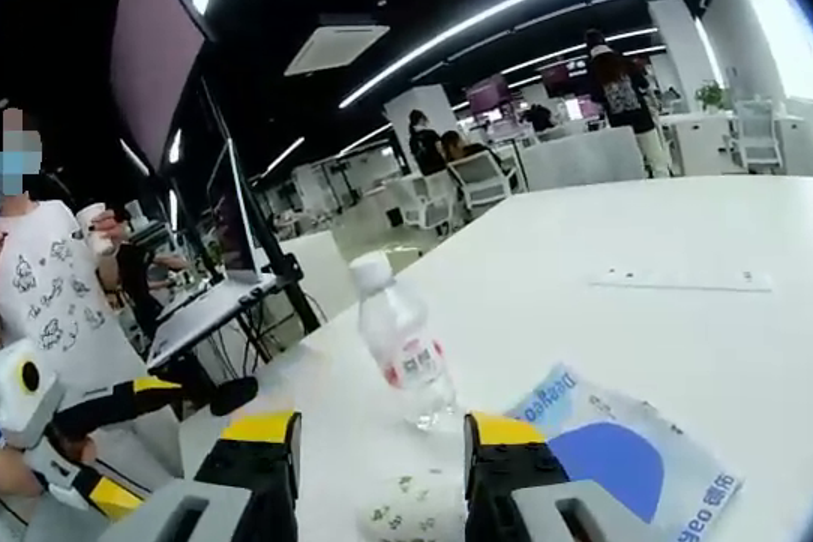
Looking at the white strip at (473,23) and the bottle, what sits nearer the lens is the bottle.
